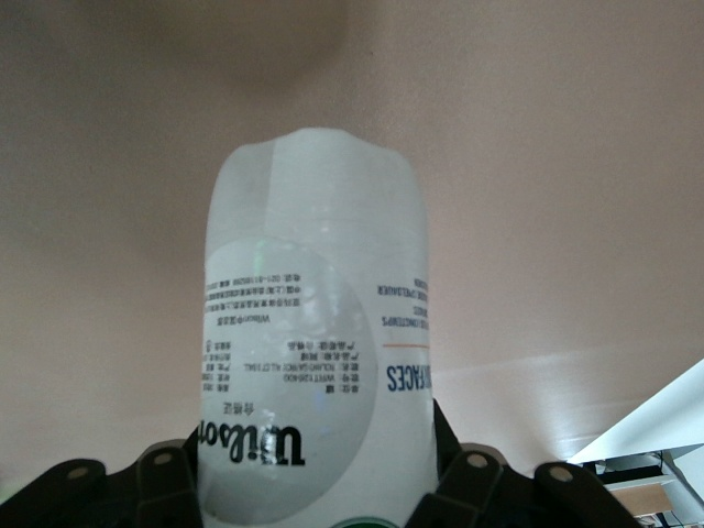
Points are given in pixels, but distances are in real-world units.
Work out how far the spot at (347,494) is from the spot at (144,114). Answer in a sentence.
The Euclidean distance from the spot at (347,494) to the spot at (144,114) measures 6.9 in.
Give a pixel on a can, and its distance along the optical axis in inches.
(314,330), 4.0 in
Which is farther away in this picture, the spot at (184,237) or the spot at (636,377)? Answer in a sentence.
Given the spot at (184,237) and the spot at (636,377), the farther one from the lens is the spot at (636,377).
